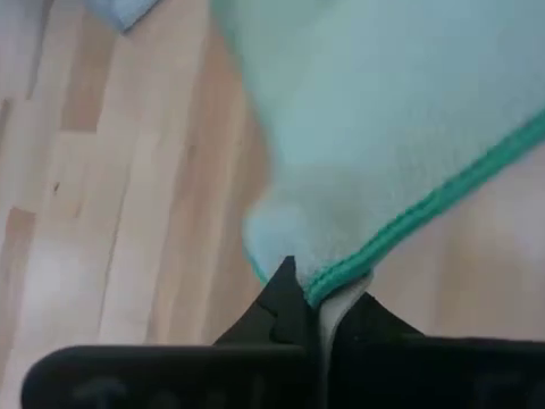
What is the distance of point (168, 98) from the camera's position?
273 mm

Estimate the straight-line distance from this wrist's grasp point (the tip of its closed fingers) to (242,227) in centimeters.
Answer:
13.2

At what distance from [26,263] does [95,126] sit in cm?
13.3

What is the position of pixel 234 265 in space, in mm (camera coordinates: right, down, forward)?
(-25, 39, 238)

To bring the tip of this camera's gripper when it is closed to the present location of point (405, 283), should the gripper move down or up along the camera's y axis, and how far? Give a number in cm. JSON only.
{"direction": "down", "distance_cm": 2.3}

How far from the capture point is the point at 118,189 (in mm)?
281

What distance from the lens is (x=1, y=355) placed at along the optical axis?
1.008ft

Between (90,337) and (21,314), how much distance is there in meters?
0.08

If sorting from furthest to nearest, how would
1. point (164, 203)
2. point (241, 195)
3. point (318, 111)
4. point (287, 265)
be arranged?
point (164, 203)
point (241, 195)
point (318, 111)
point (287, 265)

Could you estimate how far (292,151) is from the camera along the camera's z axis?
0.22 meters

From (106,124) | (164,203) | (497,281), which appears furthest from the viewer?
(106,124)

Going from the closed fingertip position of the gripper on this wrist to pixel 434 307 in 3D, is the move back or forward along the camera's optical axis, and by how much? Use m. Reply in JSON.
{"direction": "forward", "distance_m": 0.084}

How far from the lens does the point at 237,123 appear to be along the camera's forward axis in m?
0.25

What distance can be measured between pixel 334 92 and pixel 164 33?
0.15 meters

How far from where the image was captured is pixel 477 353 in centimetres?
3.6

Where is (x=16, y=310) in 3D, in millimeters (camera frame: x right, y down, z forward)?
(-221, 92, 307)

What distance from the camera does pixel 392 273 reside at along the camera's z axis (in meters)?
0.20

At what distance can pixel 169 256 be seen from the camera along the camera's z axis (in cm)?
25.7

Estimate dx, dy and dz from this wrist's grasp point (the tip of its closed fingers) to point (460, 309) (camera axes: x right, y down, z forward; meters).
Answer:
(0.089, 0.034, 0.080)

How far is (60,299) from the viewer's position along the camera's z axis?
0.29 metres

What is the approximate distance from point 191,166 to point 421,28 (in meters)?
0.16

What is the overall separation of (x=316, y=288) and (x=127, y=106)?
25.7 centimetres

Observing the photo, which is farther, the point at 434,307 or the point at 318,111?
the point at 318,111

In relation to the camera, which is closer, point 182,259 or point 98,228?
point 182,259

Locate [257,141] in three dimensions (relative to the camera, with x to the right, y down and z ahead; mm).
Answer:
(-10, -41, 242)

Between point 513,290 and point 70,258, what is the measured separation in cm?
30.1

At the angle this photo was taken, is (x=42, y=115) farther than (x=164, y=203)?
Yes
